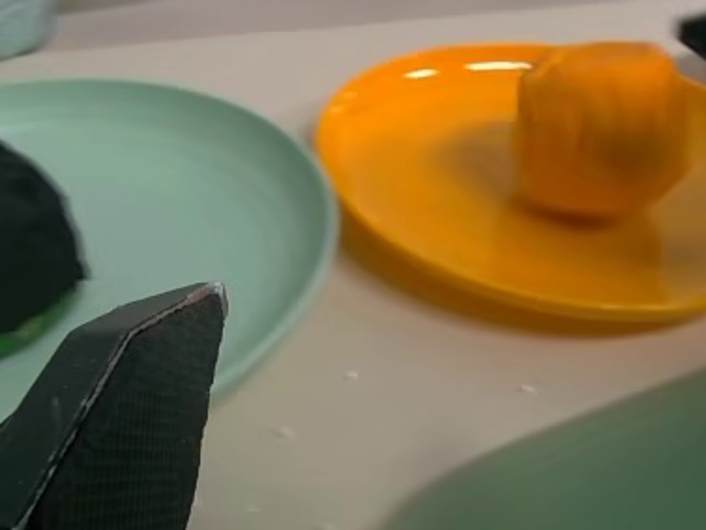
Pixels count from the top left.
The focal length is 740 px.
Give the depth of the surface at x=201, y=109 relative to the camera.
296 mm.
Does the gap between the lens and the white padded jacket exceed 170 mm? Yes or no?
No white padded jacket visible.
What depth does the camera see the orange-yellow fruit at?
235 mm.
Determine whether the yellow plate near x=446, y=195 is positioned at a distance of less than 130 mm from the camera. Yes or no?
No.
